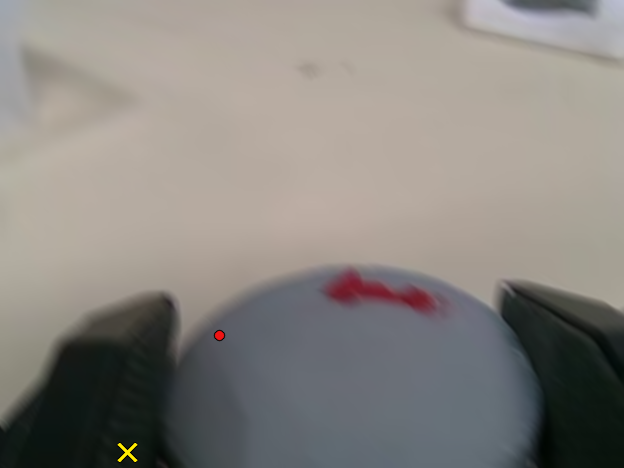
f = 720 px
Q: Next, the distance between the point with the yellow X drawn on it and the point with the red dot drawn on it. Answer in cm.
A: 2.7
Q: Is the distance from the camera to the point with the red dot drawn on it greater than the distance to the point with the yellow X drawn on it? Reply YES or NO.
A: YES
